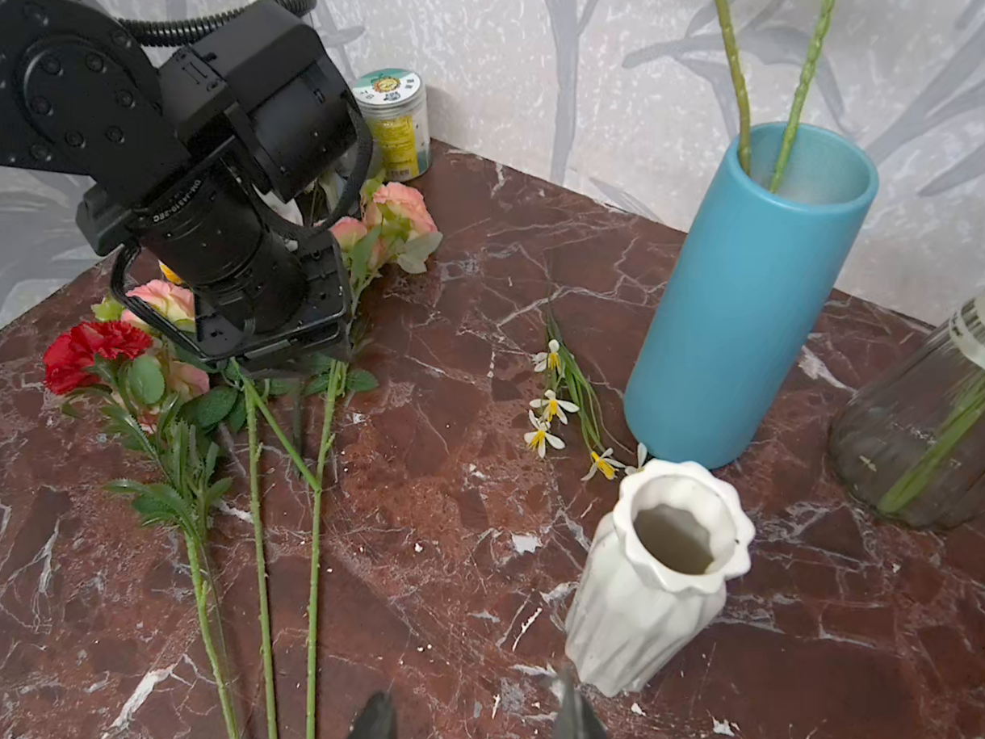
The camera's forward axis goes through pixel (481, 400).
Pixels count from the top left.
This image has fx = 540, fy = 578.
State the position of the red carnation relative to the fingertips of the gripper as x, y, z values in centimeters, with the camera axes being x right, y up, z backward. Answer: (-27.0, 9.4, -31.0)
